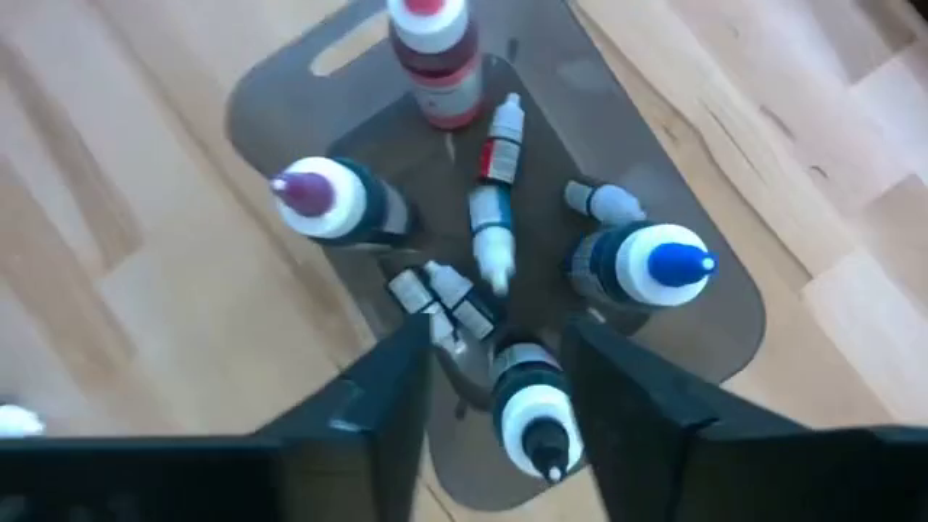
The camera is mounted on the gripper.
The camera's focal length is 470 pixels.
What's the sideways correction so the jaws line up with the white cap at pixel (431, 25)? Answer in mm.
left: 22 millimetres

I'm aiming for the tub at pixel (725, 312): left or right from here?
right

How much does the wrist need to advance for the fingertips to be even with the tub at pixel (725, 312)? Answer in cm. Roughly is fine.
approximately 13 centimetres

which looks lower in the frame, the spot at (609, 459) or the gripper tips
the spot at (609, 459)

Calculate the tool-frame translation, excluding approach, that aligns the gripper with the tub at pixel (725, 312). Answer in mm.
right: 129 millimetres, down: 59 millimetres

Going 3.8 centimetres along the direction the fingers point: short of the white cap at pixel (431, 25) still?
yes

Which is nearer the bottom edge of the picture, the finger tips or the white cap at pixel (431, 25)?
the finger tips

